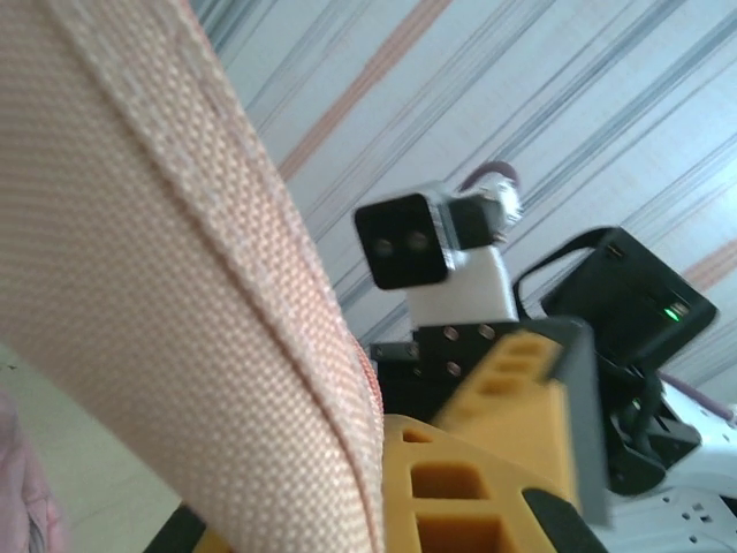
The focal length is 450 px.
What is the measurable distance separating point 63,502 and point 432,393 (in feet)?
0.975

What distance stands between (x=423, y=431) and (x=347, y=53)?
2.285 ft

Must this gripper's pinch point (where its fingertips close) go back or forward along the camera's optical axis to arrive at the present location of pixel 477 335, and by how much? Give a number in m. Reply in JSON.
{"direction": "forward", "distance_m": 0.089}

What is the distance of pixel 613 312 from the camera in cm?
21.9

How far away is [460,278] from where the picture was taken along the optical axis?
195 mm

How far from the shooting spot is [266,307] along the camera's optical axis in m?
0.050

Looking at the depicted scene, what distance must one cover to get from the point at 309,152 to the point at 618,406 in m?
0.592

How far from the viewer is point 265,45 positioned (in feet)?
2.333

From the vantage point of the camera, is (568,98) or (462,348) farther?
(568,98)

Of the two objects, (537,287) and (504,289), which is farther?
(537,287)

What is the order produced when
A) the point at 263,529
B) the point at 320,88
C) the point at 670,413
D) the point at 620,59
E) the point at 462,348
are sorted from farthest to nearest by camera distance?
the point at 320,88 > the point at 620,59 > the point at 670,413 > the point at 462,348 > the point at 263,529

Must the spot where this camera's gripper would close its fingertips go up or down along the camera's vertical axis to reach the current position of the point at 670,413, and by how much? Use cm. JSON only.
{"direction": "down", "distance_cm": 5.4}

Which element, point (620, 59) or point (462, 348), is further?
point (620, 59)

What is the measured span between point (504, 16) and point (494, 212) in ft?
1.773

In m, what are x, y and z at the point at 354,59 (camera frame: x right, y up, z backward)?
(-0.015, 0.324, -0.675)

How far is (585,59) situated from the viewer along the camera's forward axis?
589mm

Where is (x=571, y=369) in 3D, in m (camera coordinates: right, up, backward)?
(0.057, -0.026, -0.123)

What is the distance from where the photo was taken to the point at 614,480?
25.0 centimetres

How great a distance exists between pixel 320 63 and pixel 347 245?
28.5 cm

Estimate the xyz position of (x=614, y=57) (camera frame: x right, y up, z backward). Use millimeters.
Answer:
(327, 282, -579)

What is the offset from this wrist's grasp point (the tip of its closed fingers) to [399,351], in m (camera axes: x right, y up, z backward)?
(0.016, -0.003, -0.118)

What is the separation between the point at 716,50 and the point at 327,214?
55.9cm

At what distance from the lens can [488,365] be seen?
0.136m

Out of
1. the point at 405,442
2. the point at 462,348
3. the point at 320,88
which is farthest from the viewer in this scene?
the point at 320,88

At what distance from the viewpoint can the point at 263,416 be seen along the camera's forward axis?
49 mm

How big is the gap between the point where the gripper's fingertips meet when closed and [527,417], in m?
0.042

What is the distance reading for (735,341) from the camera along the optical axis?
1.984 ft
